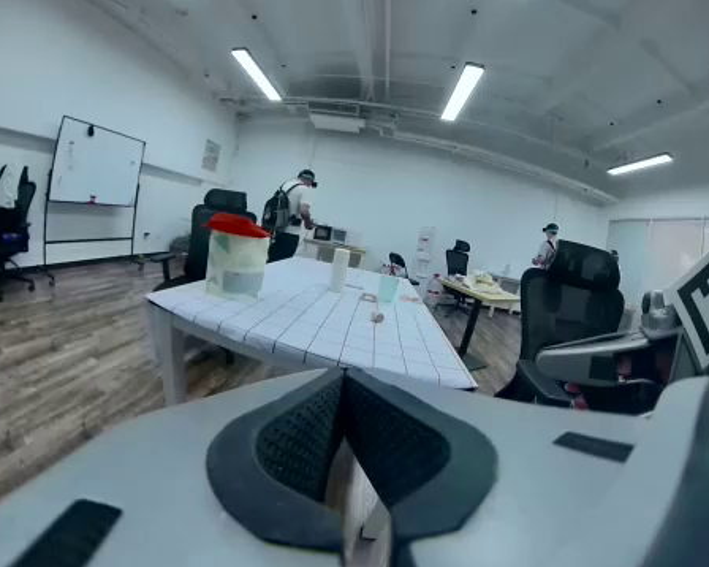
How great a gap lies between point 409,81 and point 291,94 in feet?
7.201

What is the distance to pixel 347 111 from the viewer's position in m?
3.372

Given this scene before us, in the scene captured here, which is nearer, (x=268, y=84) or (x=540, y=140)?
(x=268, y=84)

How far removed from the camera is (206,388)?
121.0 centimetres

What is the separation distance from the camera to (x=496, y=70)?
7.671 feet

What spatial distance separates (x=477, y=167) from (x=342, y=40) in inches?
127.75

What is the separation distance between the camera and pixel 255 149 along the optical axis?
4.275 meters

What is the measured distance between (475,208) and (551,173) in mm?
1573

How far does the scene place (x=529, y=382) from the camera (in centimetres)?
56.3

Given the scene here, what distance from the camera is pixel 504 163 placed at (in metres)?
3.617

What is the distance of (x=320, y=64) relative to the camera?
8.908 ft

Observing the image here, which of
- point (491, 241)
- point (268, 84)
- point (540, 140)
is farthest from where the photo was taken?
point (491, 241)

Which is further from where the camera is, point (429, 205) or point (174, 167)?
point (429, 205)

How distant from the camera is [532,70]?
209.2cm

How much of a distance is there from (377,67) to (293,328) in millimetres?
3976

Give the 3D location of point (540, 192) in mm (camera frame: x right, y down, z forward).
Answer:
(3796, -1721, 3947)

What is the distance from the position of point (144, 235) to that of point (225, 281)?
3.682 meters

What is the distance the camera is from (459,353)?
227.1 cm

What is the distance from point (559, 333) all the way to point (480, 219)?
3881 mm

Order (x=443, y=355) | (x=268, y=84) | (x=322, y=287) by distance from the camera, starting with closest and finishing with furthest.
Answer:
(x=443, y=355), (x=322, y=287), (x=268, y=84)

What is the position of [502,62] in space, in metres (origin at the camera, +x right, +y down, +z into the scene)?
(2.087, -2.912, 2.145)

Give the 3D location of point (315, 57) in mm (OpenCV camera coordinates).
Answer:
(-546, -3292, 2571)

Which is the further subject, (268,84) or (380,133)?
(380,133)
